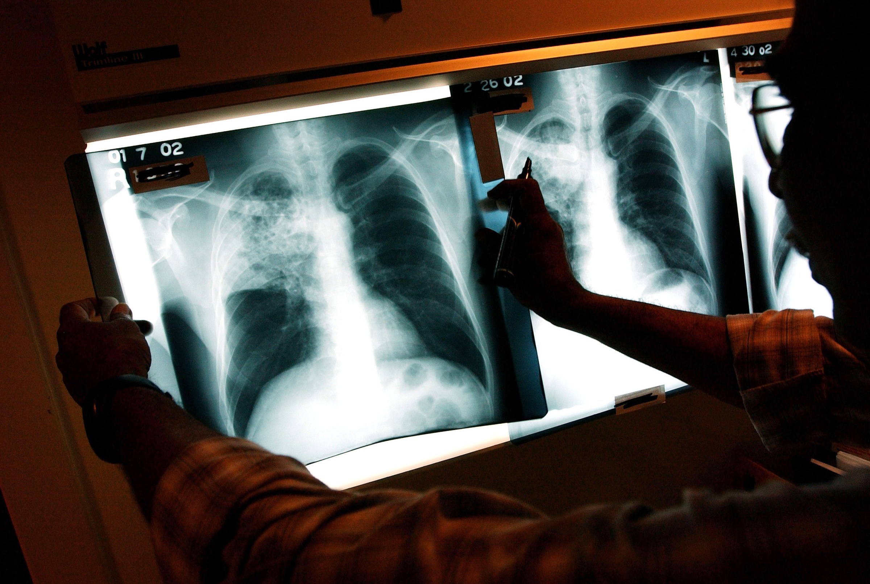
The longest measurement of the pen at pixel <509, 240> is around 13.1 cm.
distance from the chest x-ray film at pixel <314, 279> to the pen at pixel <509, 240> is roughly 20.2 cm
In reality, the chest x-ray film at pixel <314, 279> is 36.2 cm wide.
Relative to the camera, the pen at pixel <509, 240> sits at a depth of 59.6 cm.
Measured from the camera, the chest x-ray film at pixel <314, 279> is 59.4 cm away.
